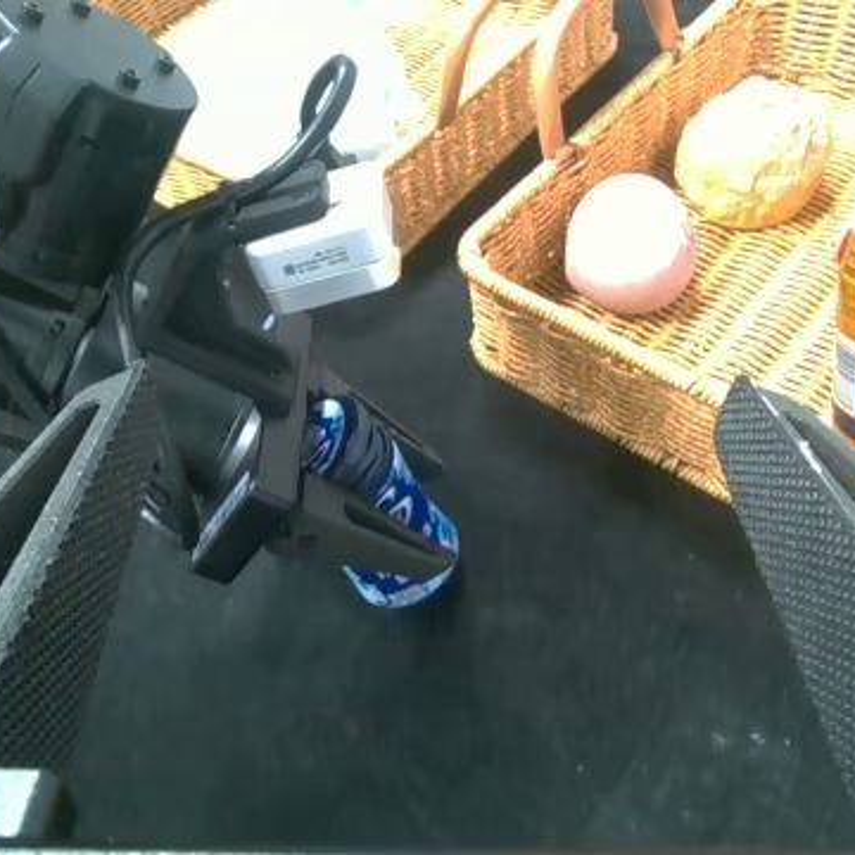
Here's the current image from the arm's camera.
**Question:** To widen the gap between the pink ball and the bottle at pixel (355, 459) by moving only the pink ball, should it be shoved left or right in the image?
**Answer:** right

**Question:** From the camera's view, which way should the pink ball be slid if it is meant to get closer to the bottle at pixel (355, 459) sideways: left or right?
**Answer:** left

